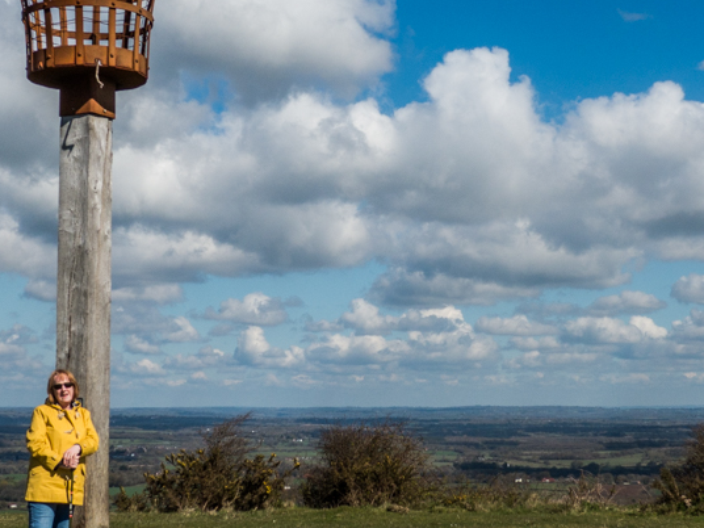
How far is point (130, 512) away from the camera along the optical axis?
14.8 metres

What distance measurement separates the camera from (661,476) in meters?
16.8

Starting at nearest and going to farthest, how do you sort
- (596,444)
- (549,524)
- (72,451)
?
(72,451), (549,524), (596,444)

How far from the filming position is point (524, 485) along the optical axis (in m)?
16.8

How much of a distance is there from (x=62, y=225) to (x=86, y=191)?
0.37m

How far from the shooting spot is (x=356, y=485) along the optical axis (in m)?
16.1

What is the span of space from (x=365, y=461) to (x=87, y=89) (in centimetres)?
994

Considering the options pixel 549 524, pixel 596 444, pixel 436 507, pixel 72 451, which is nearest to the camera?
pixel 72 451

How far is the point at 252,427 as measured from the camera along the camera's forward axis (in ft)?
63.1

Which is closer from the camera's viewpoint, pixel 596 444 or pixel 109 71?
pixel 109 71

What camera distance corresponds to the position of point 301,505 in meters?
16.6

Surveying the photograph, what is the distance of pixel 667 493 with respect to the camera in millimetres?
15701

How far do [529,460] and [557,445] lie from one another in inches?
932

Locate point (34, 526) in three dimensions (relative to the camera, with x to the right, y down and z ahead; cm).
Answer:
(-256, 211, 741)

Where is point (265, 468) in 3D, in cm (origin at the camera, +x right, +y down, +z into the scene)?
(-150, 358, 1595)

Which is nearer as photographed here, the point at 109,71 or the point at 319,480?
the point at 109,71

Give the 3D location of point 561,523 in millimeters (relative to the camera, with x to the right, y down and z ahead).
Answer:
(2923, 3619, 12599)

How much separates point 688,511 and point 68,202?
1077 centimetres

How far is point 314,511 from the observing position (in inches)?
584

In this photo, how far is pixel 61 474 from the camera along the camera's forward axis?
7.48 m

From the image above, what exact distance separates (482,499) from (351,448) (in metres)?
2.82

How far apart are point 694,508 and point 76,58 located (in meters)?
11.4

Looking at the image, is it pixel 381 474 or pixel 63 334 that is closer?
pixel 63 334
